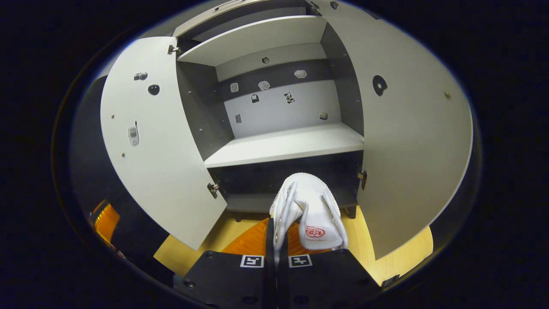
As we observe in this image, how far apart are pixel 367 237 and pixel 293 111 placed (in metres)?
0.622

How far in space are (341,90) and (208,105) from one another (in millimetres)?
501

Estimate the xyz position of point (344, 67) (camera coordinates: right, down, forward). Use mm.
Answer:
(196, -292, 275)

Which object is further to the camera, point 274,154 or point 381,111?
point 274,154

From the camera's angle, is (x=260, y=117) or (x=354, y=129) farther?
(x=260, y=117)

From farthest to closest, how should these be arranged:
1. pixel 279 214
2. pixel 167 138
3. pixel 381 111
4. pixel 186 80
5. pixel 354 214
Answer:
pixel 354 214
pixel 186 80
pixel 167 138
pixel 381 111
pixel 279 214

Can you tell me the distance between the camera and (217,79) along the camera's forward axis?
50.5 centimetres

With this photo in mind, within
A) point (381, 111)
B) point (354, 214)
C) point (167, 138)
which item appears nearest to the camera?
point (381, 111)

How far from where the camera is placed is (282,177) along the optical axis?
57.3 centimetres

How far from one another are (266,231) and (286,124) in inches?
20.99

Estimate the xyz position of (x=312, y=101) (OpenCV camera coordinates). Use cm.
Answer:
(15.3, -26.3, 50.8)

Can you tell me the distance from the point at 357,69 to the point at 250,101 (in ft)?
1.504

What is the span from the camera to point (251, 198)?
0.481m

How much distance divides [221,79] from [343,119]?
0.572 metres

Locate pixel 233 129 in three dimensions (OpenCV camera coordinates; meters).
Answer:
(-0.199, -0.155, 0.625)

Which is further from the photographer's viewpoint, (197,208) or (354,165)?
(354,165)

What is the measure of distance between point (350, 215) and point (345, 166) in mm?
231

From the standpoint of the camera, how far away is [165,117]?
0.254 metres

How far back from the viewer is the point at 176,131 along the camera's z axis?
0.297 meters

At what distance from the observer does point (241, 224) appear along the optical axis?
510mm

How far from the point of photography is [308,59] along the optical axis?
414mm

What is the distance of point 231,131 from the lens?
622 millimetres

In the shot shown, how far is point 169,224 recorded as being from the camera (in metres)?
0.218
